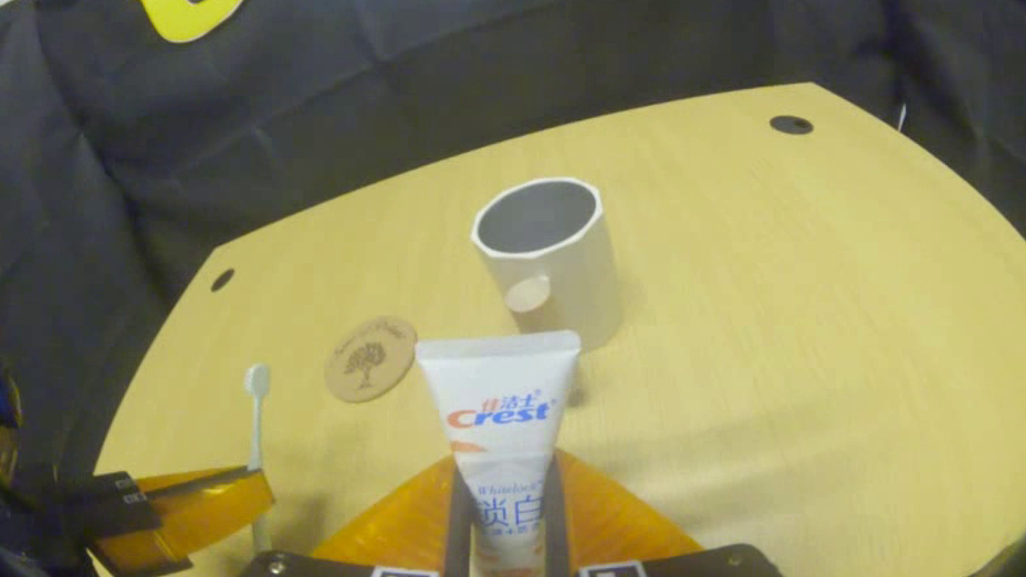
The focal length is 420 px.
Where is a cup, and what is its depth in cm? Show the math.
Pixel: (548, 261)
Edges: (494, 279), (612, 252)
Apparent size = √((612 − 494)² + (279 − 252)²) = 121 px
Real size ≈ 6.5 cm
Distance from the camera = focal length × real size ÷ apparent size = 420 × 6.5 ÷ 121 = 22.6 cm
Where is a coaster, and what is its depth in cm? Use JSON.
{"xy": [370, 359], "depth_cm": 33.3}
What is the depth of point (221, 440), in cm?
31.4
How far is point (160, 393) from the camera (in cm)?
40.6
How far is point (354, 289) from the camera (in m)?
0.42
